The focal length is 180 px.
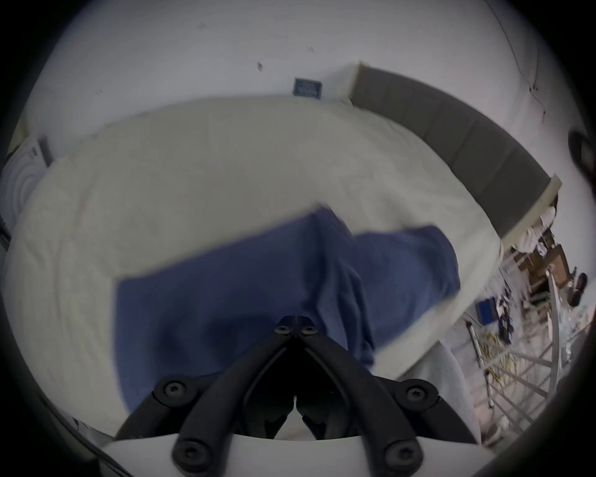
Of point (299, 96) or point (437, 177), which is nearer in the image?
point (437, 177)

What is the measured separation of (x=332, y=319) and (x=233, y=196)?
0.200 m

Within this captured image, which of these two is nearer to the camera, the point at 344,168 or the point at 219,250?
the point at 219,250

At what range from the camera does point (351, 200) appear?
0.889 ft

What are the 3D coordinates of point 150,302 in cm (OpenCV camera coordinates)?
(-14.4, 6.1, 12.6)

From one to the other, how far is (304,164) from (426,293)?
0.942 feet

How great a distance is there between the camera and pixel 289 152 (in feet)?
1.070

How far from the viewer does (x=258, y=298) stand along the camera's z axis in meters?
0.154

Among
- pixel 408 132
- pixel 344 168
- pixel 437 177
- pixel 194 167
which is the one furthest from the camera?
pixel 408 132

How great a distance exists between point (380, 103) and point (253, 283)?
1020 millimetres

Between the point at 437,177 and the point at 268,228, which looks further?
the point at 437,177

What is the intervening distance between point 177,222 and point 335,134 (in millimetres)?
441

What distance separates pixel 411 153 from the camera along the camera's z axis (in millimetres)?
456

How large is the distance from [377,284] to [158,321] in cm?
22.5

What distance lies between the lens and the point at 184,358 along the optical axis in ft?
0.362

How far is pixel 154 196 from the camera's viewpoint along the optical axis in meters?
0.208

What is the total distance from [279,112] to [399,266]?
586mm

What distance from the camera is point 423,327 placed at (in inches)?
6.58

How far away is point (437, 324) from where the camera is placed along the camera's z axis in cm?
17.1

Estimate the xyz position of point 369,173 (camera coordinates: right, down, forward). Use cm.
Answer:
(14.7, -13.6, 33.0)

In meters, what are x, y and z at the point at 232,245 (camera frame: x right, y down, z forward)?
(-0.071, 0.007, 0.184)

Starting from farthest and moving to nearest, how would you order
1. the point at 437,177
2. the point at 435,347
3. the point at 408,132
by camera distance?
the point at 408,132
the point at 437,177
the point at 435,347

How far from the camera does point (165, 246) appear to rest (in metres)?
0.171
